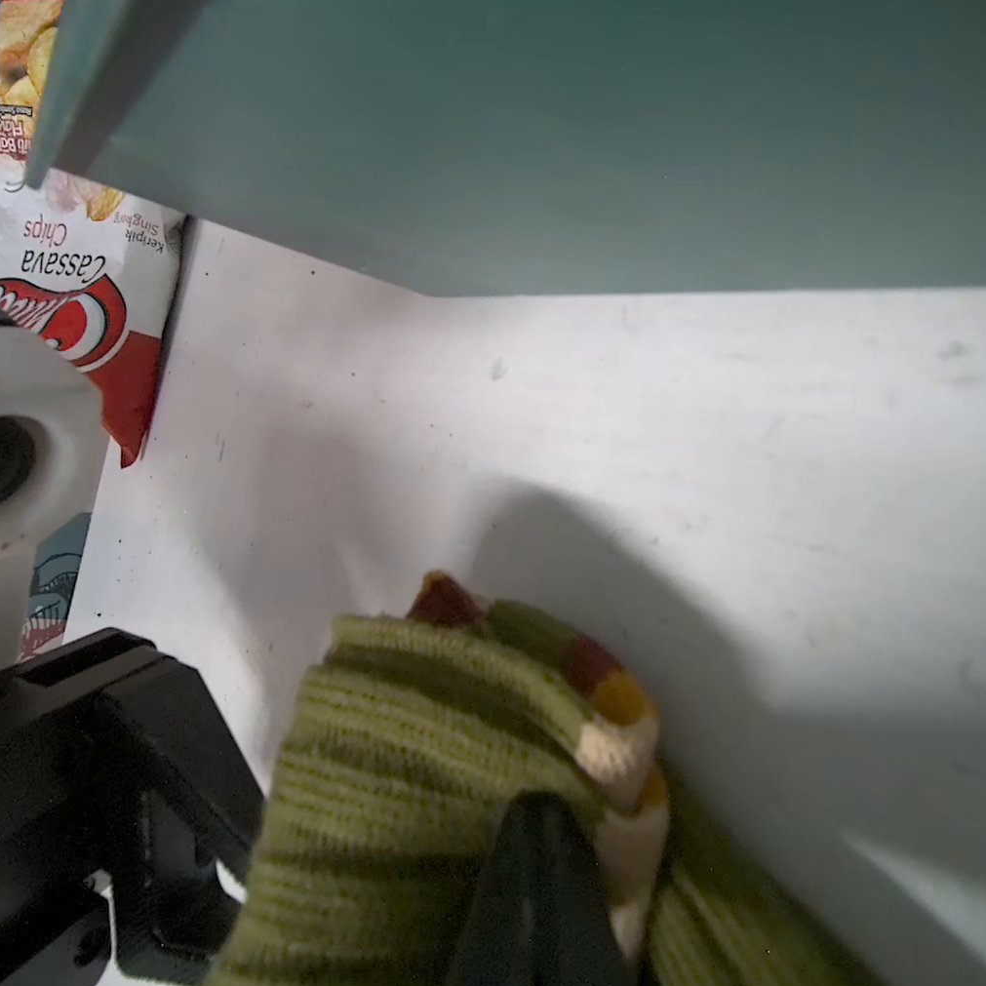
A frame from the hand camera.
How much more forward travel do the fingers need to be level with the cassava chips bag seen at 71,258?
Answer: 13.3in along the approach axis.
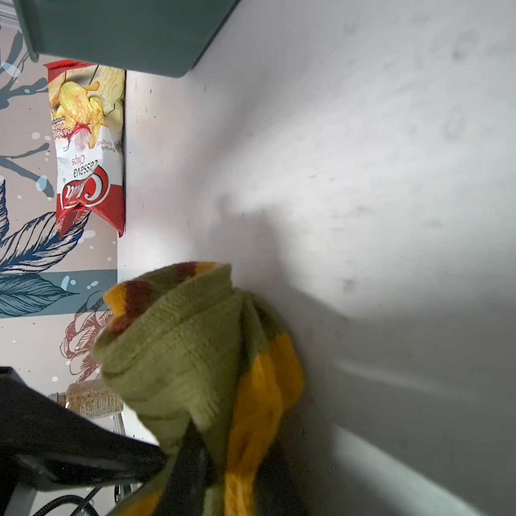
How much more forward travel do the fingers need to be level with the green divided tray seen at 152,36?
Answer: 4.1in along the approach axis.
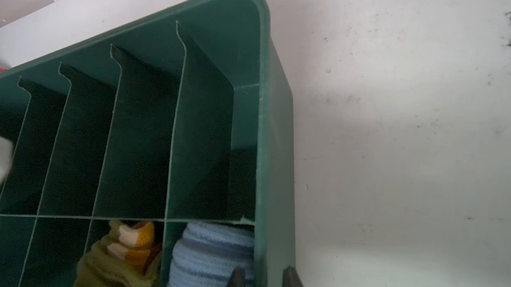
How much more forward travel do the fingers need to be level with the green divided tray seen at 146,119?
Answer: 4.6in along the approach axis.
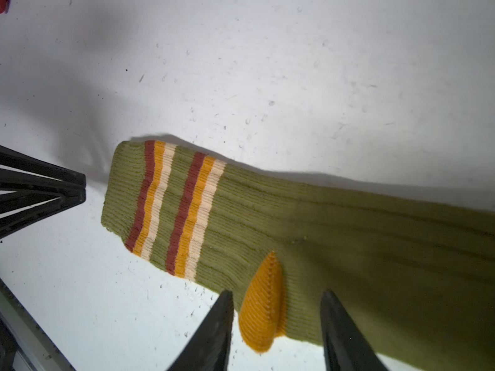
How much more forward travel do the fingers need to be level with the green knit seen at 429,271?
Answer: 0.6in along the approach axis.
